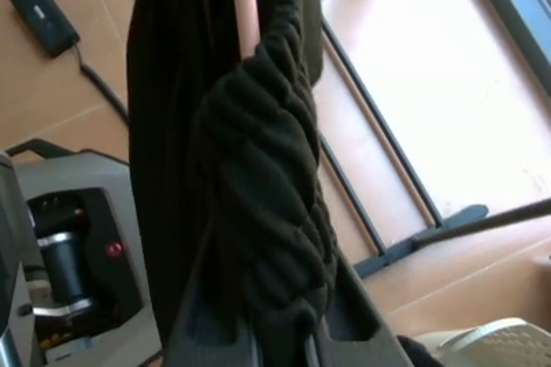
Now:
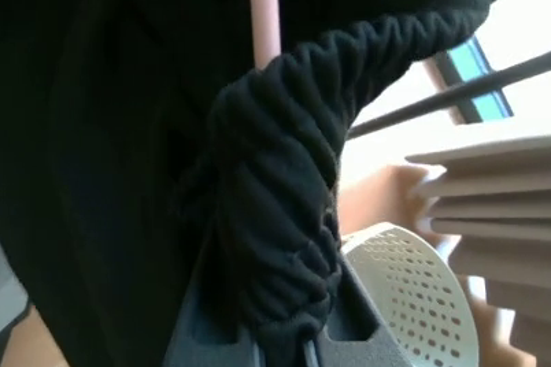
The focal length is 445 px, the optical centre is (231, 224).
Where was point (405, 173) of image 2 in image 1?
[550, 274]
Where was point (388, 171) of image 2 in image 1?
[529, 270]
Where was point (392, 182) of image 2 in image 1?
[534, 283]
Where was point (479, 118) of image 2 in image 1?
out of view
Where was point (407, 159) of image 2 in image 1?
out of view
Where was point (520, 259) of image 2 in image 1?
out of view
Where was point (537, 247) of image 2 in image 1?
out of view
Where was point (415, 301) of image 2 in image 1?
out of view
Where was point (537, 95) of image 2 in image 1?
out of view
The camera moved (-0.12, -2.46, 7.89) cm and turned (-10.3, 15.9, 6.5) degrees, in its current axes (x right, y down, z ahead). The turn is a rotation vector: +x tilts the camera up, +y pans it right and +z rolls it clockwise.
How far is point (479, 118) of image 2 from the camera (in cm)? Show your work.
Match in image 1: out of view, so can't triangulate
Estimated depth ≈ 108.4 cm
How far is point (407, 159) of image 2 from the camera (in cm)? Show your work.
Match in image 1: out of view, so can't triangulate
Estimated depth ≈ 109.7 cm
